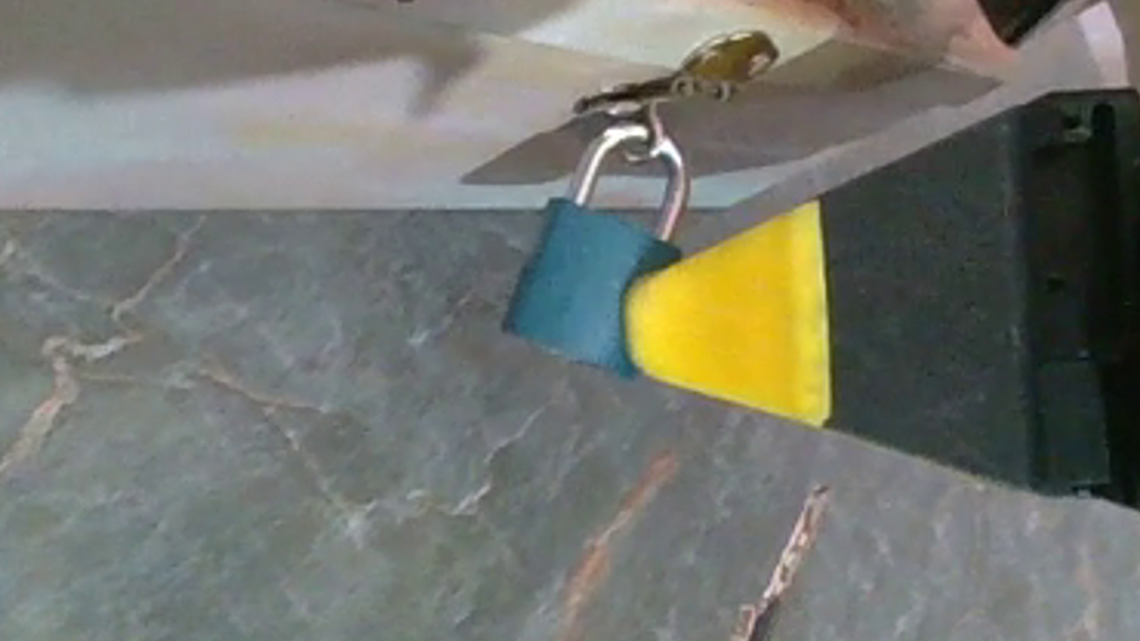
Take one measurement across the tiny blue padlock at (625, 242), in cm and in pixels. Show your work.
Real span ~ 2.3 cm
Endpoints: (542, 212), (675, 261)
Apparent span = sqrt((675 - 542)**2 + (261 - 212)**2) = 142 px
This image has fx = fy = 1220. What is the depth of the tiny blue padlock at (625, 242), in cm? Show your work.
Distance = focal length * real span / apparent span = 1220 * 2.3 / 142 = 19.8 cm
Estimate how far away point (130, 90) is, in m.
0.144
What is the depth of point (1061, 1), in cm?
21.1
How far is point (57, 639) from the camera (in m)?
0.159
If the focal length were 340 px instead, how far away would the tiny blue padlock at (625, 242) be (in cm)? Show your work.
Distance = focal length * real span / apparent span = 340 * 2.3 / 142 = 5.5 cm
